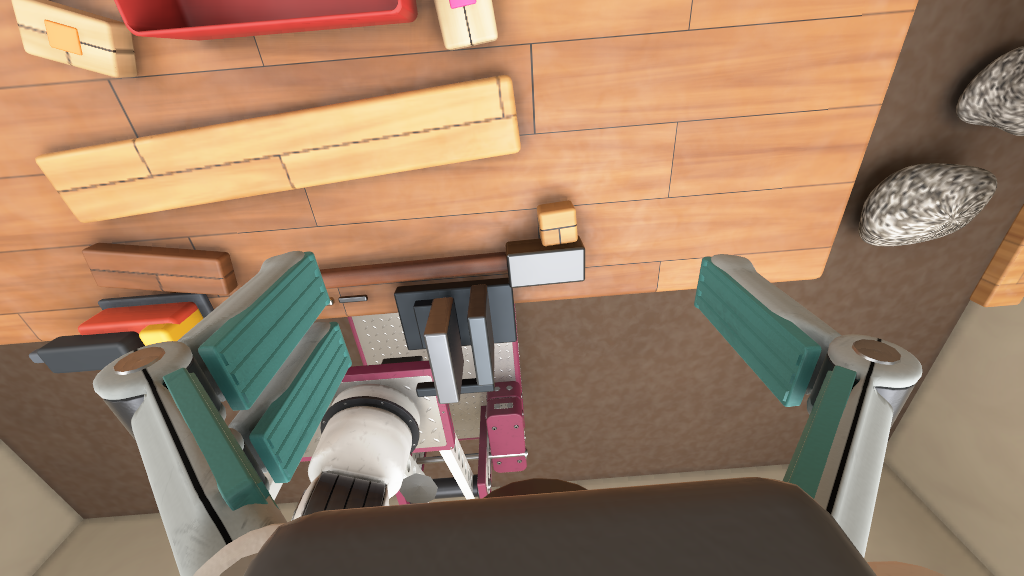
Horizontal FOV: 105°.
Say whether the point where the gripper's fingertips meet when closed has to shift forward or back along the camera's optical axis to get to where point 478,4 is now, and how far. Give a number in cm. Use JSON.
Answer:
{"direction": "forward", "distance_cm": 28.5}

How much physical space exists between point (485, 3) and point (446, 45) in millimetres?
58

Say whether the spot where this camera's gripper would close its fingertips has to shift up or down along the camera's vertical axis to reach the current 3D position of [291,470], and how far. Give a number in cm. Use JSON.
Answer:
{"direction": "down", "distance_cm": 4.4}

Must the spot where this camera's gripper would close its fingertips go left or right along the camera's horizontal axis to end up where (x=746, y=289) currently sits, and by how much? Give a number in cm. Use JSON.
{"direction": "right", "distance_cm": 6.3}

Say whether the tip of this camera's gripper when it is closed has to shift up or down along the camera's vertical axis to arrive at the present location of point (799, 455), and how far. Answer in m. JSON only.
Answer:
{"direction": "down", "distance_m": 0.025}

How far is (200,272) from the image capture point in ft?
1.850

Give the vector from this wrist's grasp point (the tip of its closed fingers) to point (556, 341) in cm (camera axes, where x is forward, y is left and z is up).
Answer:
(150.7, -18.2, -21.7)

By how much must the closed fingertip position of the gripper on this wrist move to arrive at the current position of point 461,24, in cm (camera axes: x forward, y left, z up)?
(29.4, 5.5, 28.4)

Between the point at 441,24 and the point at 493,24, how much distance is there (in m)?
0.056

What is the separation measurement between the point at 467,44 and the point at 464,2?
0.123 ft

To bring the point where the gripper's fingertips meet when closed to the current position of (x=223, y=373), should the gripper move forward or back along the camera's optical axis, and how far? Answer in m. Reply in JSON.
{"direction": "back", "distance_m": 0.049}

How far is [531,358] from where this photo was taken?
1.679 m

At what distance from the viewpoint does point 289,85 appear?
18.89 inches

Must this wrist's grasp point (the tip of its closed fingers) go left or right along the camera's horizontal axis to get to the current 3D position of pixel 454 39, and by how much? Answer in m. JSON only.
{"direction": "left", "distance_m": 0.064}

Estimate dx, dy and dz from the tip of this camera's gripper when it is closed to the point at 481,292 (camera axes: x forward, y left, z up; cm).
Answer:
(43.8, 4.5, -0.4)

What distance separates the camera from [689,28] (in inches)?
18.31

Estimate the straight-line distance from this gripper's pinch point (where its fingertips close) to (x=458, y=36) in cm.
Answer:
41.0

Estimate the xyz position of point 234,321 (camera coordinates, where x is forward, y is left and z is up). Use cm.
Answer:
(8.9, 6.2, -0.7)

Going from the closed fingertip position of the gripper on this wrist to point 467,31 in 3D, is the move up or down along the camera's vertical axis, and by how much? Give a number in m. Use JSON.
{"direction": "up", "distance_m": 0.279}

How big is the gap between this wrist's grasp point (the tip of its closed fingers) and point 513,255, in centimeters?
41.7
